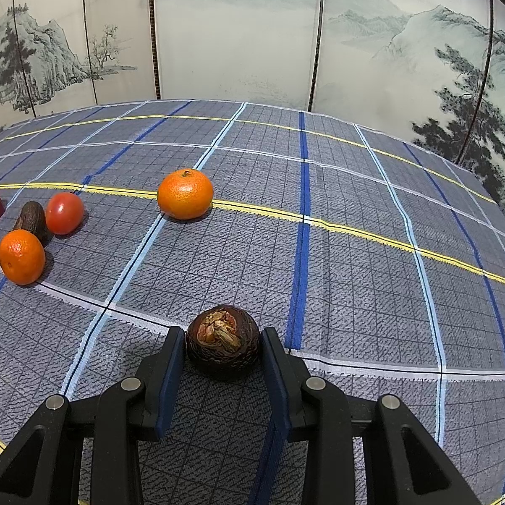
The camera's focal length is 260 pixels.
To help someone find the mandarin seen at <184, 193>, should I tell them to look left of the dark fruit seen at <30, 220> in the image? no
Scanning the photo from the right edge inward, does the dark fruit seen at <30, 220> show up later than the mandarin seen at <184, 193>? yes
